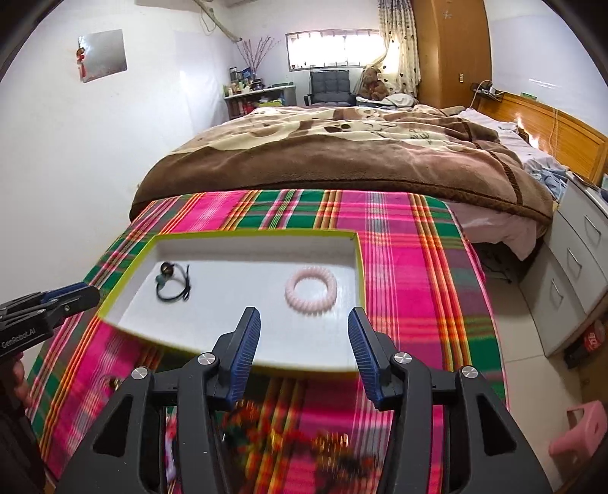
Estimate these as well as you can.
Question: quick q: point (379, 192) under 20 centimetres from the cam?
Answer: No.

Question: What's the length of the vector from point (448, 303) to point (198, 86)? I need it in centimetres. Round it. Number only.
Answer: 254

Question: How far is point (164, 175) beyond point (153, 274) as seen from the camera? I need it in centimetres. Round it. Number only.
Answer: 46

Question: Depth estimate for point (222, 117), please. I need it in centimetres. Round it. Number only.
Answer: 218

Question: Less than 40 centimetres from the camera: is that where point (448, 303) is?
Answer: Yes.

